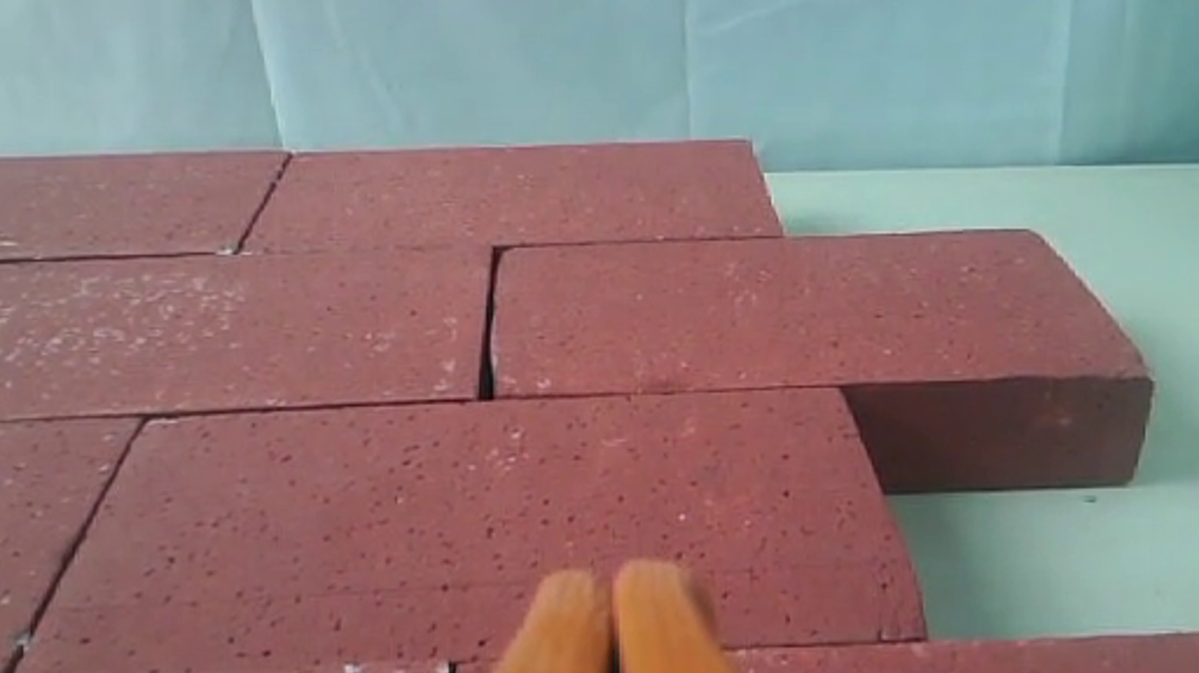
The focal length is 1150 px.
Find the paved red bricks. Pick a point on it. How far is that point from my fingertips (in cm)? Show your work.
Where the fingertips would meet: pixel (617, 651), depth ≈ 12.0 cm
Paved red bricks: pixel (484, 505), depth ≈ 34.9 cm
Ahead = object depth - fingertip depth = 34.9 - 12.0 = 22.9 cm
Right of the fingertips ≈ -4.1 cm
Down from the fingertips ≈ 1.7 cm
Straight-line distance = √(ahead² + right² + down²) = √(22.9² + (-4.1)² + 1.7²) = 23.3 cm
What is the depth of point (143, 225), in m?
0.524
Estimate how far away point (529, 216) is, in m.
0.525
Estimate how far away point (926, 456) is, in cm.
42.0
